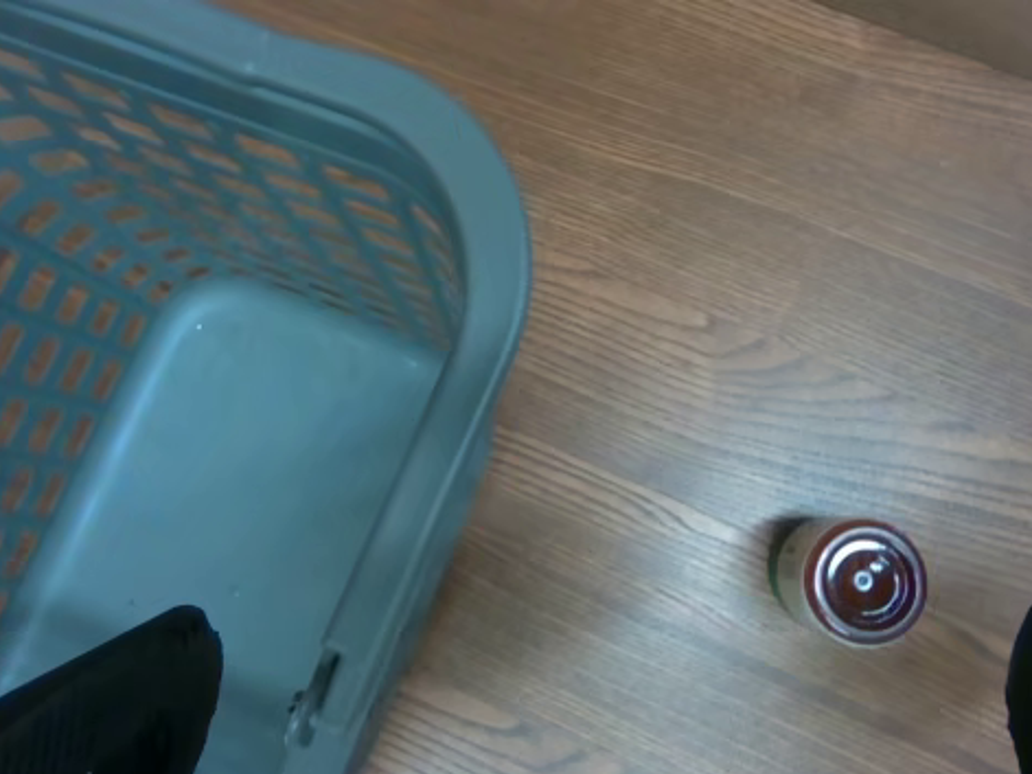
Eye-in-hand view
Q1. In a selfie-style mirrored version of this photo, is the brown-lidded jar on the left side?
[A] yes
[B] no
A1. A

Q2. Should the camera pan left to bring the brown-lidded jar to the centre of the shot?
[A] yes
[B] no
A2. B

